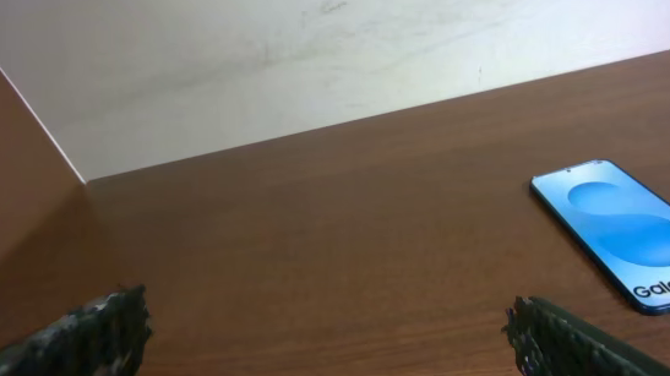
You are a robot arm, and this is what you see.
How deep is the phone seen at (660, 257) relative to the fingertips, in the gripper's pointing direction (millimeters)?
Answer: Approximately 146 mm.
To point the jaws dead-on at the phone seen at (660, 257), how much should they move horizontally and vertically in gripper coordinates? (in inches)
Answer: Go 8.8 in to the right and 3.9 in down.
